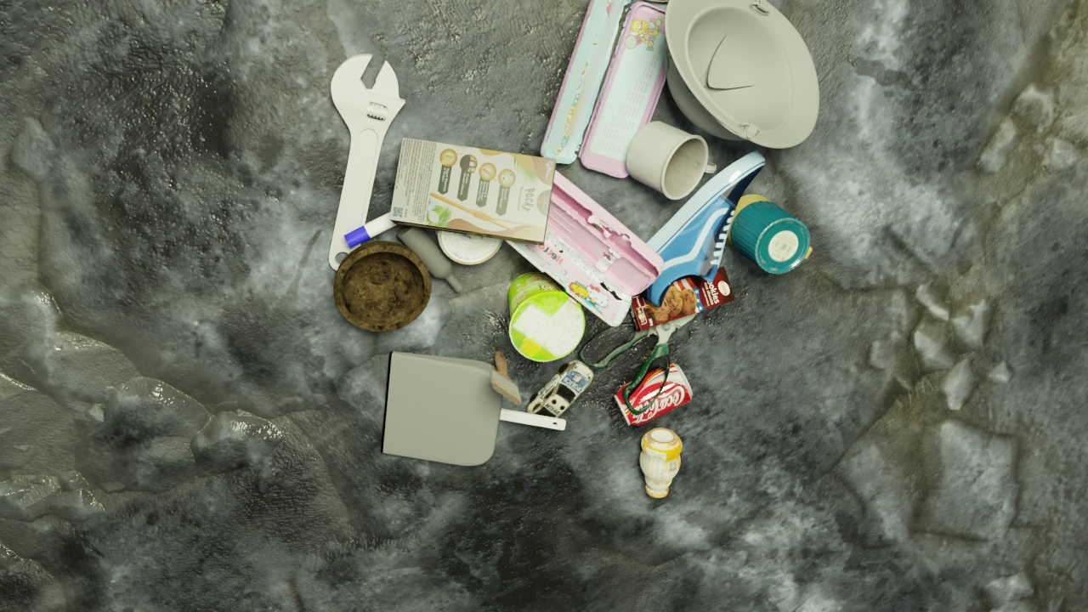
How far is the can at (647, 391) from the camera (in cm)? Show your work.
Endpoints: (620, 411), (687, 377)
Real size ≈ 11.1 cm
Size in pixels = sqrt((687 - 620)^2 + (411 - 377)^2) = 75 px
Focal length ≈ 780 px
Distance = focal length * real size / size in pixels = 780 * 11.1 / 75 = 115.4 cm
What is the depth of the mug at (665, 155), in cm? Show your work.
Endpoints: (638, 130), (712, 173)
Real size ≈ 10.9 cm
Size in pixels = sqrt((712 - 638)^2 + (173 - 130)^2) = 86 px
Distance = focal length * real size / size in pixels = 780 * 10.9 / 86 = 98.9 cm
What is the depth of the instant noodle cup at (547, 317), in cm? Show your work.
Endpoints: (540, 273), (540, 362)
Real size ≈ 11.8 cm
Size in pixels = 362 - 273 = 89 px
Distance = focal length * real size / size in pixels = 780 * 11.8 / 89 = 103.4 cm
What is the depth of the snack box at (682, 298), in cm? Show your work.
Endpoints: (632, 313), (729, 283)
Real size ≈ 14.4 cm
Size in pixels = sqrt((729 - 632)^2 + (313 - 283)^2) = 102 px
Distance = focal length * real size / size in pixels = 780 * 14.4 / 102 = 110.1 cm
